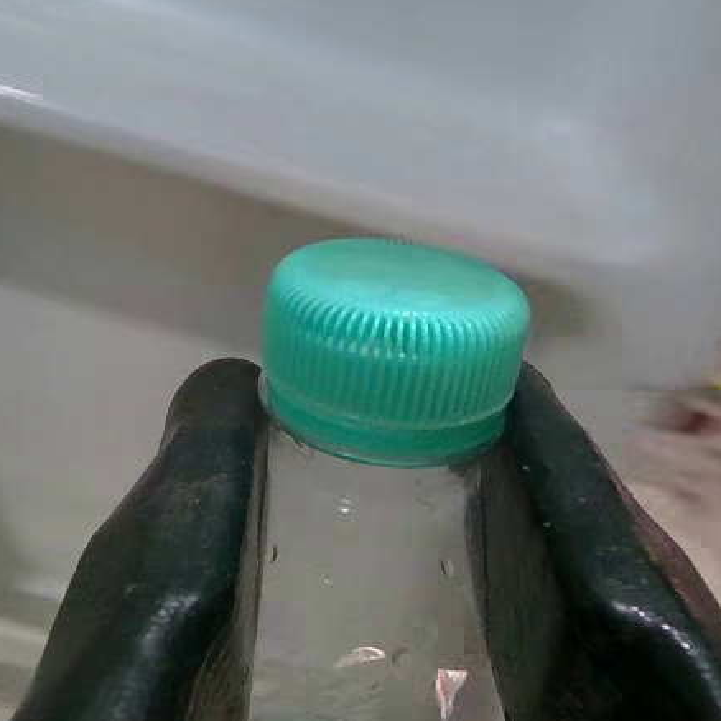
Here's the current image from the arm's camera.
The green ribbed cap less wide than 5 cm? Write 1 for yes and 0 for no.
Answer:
1
